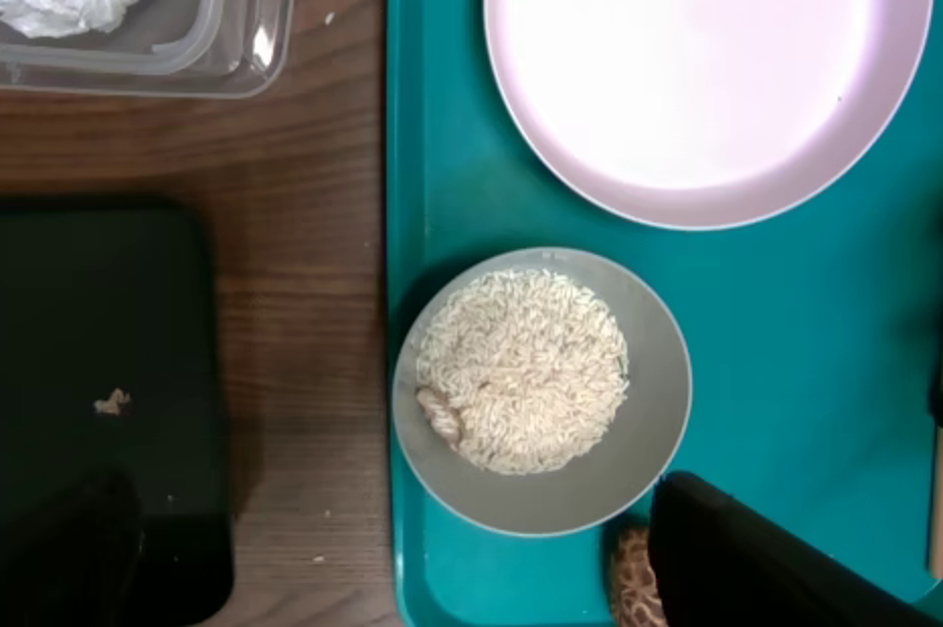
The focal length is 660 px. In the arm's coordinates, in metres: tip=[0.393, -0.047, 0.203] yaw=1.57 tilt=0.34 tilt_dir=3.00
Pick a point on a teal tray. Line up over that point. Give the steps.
Teal tray: at (804, 294)
Going straight down, the gripper lands at: (374, 283)
Error right in the picture ~ 0.203 m
Error up in the picture ~ -0.004 m
Picture right, in the arm's axes = (cos(yaw), sin(yaw)) = (cos(1.57), sin(1.57)) = (0.001, 1.000)
Picture up, in the arm's axes = (-sin(yaw), cos(yaw)) = (-1.000, 0.001)
Move = error right * picture right + error up * picture up = 0.203 * (0.001, 1.000) + (-0.004) * (-1.000, 0.001) = (0.004, 0.203) m
Goal = tip + move = (0.393, -0.047) + (0.004, 0.203) = (0.397, 0.156) m
Distance to move = sqrt(0.004**2 + 0.203**2) = 0.203 m
Lined up before the move (within 0.02 m)? 0.203 >= 0.02, so no
